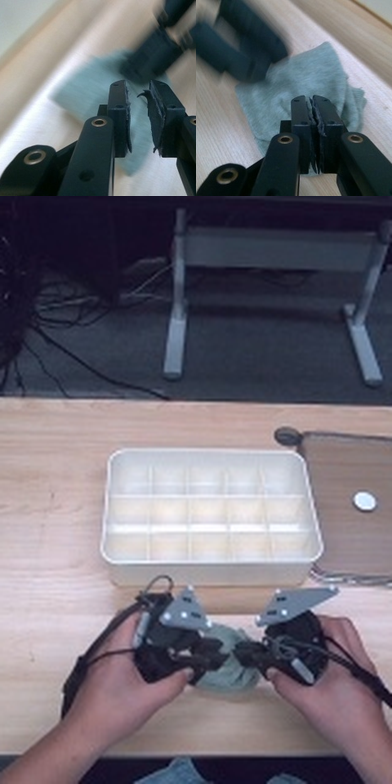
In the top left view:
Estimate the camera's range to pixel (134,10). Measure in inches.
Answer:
8.7 in.
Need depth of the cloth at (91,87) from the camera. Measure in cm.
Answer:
14.4 cm.
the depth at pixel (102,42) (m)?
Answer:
0.195 m.
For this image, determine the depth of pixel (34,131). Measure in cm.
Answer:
15.1 cm.
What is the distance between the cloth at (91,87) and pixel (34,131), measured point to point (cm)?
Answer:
5.7 cm.
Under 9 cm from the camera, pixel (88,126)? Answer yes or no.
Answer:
Yes.
